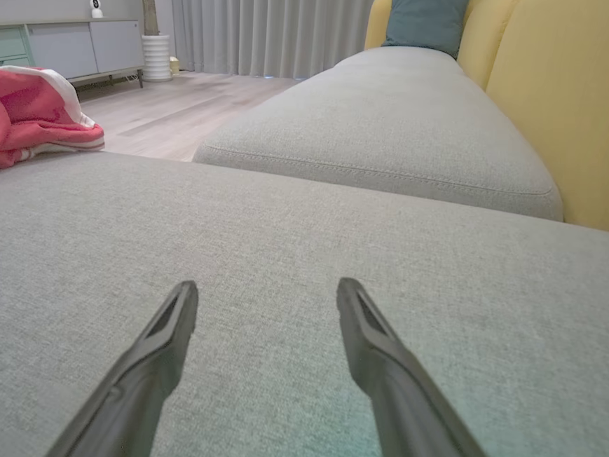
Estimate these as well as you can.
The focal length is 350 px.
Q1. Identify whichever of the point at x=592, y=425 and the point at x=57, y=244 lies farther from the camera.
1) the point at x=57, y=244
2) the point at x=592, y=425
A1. 1)

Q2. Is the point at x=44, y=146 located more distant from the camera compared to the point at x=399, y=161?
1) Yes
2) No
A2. 2)

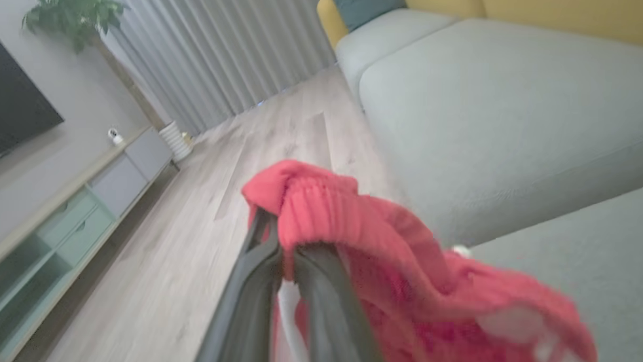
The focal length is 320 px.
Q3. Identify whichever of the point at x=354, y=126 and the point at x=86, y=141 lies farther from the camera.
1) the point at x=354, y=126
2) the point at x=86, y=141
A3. 2)

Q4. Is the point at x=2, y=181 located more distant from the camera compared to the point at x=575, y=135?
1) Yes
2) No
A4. 1)

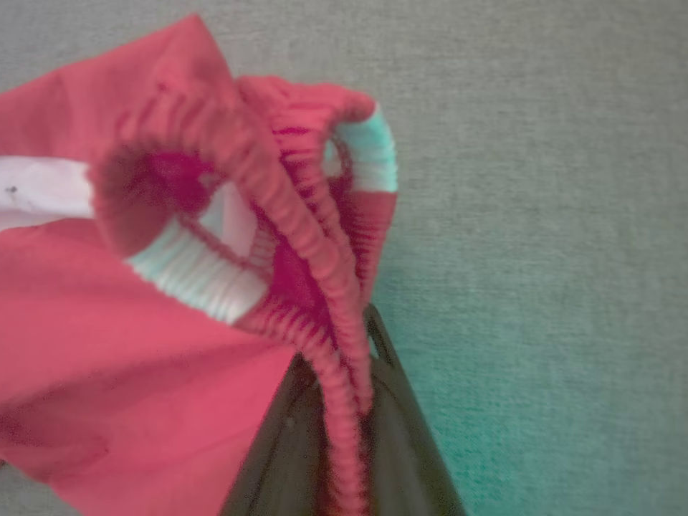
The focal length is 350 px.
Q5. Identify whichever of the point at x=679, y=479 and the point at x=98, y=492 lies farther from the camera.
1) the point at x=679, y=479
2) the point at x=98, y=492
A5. 2)

